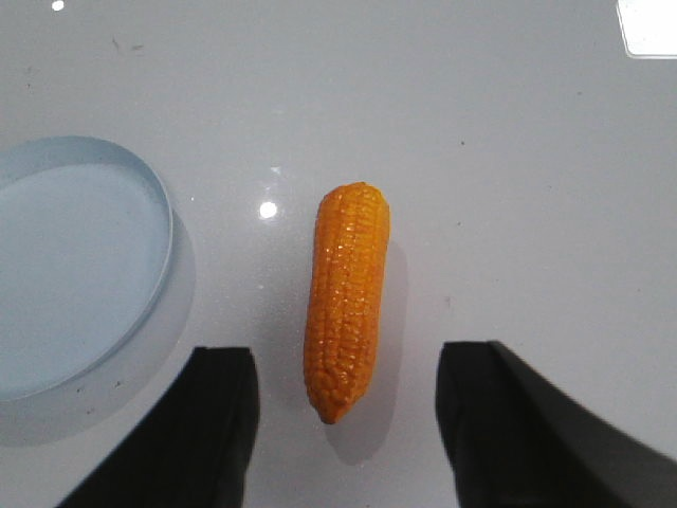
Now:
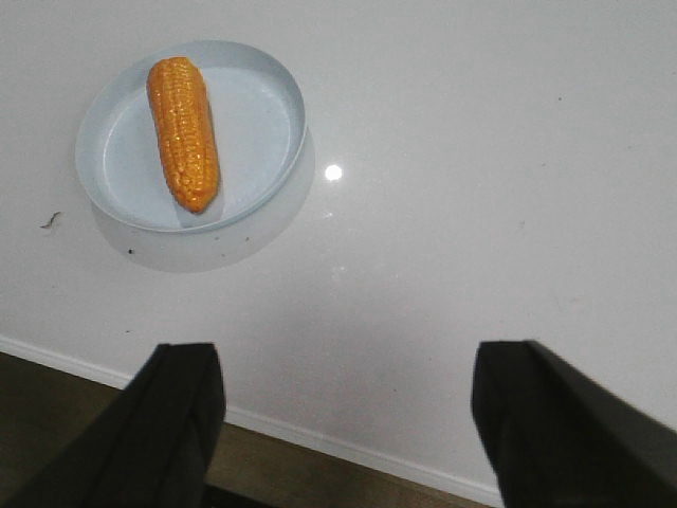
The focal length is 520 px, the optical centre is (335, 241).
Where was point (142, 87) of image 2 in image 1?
out of view
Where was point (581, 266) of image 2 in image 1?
[520, 342]
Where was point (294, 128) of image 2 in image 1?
[162, 228]
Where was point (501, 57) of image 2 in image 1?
[388, 106]
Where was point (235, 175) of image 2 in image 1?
[94, 301]
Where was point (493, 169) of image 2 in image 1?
[401, 240]
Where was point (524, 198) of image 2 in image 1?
[441, 269]
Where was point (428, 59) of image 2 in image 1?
[308, 120]
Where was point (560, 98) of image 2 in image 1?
[459, 143]
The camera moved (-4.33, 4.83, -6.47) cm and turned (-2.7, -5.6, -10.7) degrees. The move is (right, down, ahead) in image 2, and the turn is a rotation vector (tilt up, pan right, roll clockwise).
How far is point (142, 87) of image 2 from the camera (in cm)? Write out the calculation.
Same point in image 1: out of view, so can't triangulate
Estimated depth ≈ 45.5 cm
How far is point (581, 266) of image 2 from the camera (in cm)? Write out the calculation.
Same point in image 1: (520, 342)
Lens distortion: small
With the camera's turn undone = (520, 342) rotated by (2.7, 5.6, 10.7) degrees = (556, 359)
Parallax in y = 359 - 266 = 93 px
Pixels from centre = 359 - 241 = 118 px
Depth = (focal length × move down - pixels from centre × move ahead) / parallax = (520 × 4.83 - 118 × (-6.47)) / 93 = (2511.6 - (-763.46)) / 93 = 3275.06 / 93 = 35.2 cm
